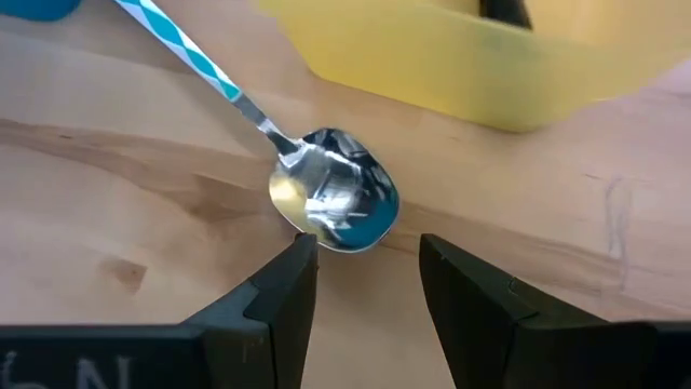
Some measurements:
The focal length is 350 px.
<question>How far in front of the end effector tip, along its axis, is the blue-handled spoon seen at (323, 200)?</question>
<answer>0.027 m.</answer>
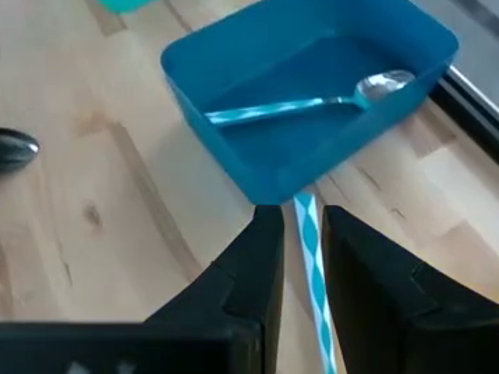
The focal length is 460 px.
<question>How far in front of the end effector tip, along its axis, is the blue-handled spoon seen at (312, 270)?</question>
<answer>0.144 m.</answer>
